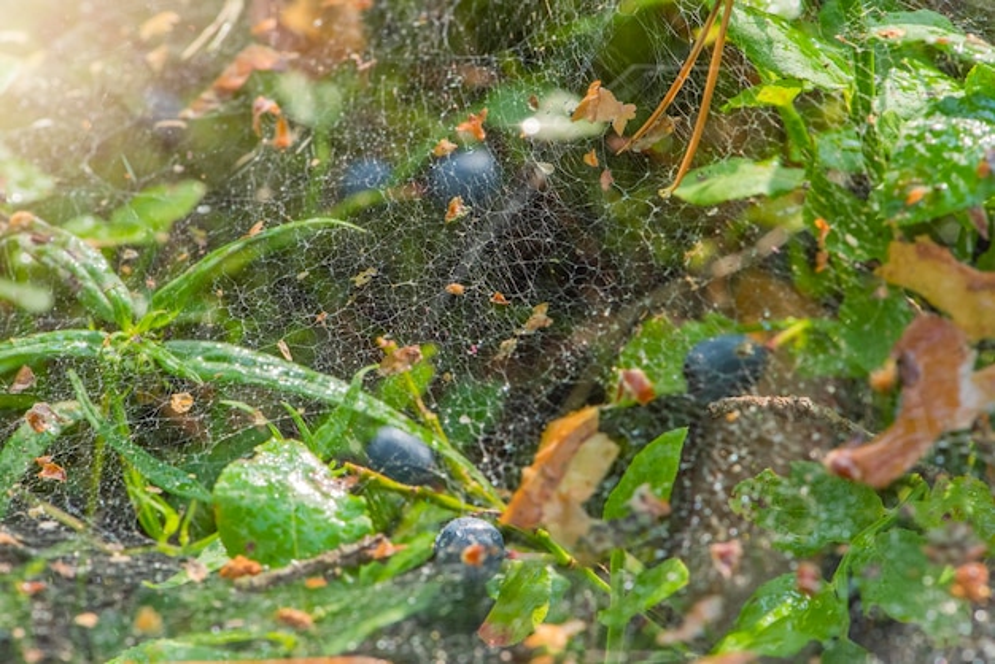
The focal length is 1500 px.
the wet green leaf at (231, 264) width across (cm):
0.3
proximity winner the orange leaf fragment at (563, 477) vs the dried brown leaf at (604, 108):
orange leaf fragment
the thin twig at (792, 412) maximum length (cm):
1.8
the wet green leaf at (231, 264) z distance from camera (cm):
18.4
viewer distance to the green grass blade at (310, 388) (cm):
16.6
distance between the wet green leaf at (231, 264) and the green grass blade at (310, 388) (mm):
26
